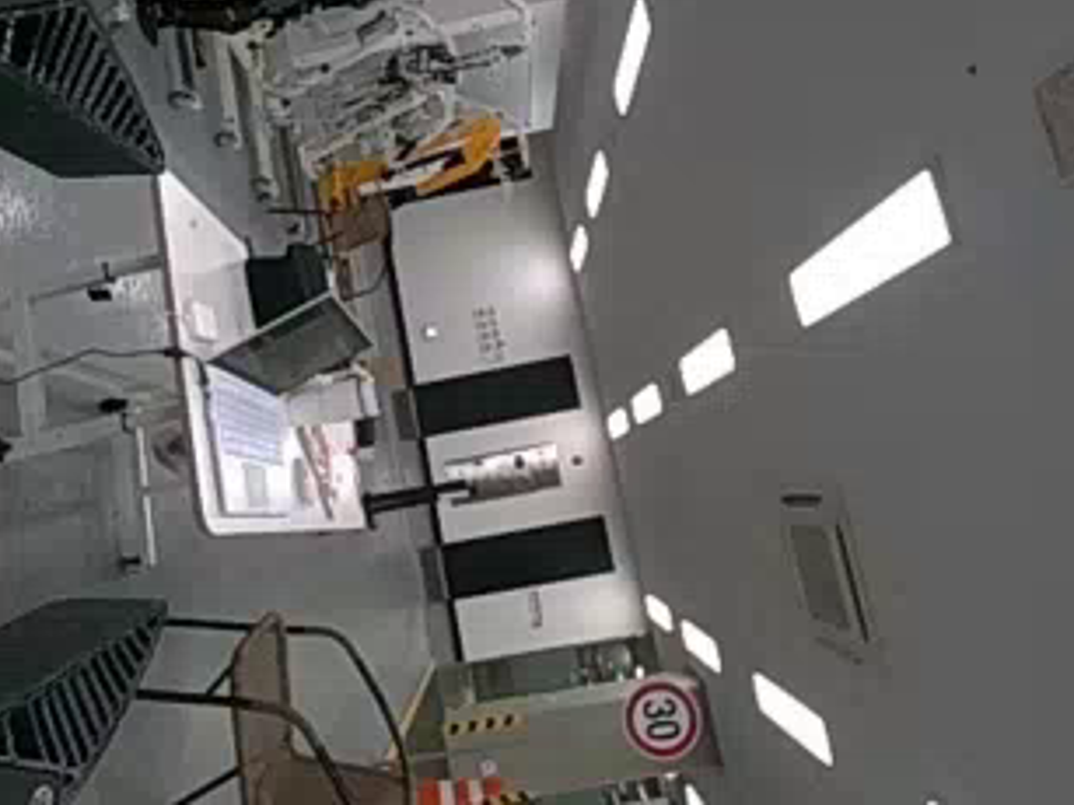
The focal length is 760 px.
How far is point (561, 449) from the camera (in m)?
9.102
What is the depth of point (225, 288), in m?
1.400
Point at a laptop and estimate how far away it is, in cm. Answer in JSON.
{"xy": [309, 341], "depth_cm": 133.8}
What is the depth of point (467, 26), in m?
6.064
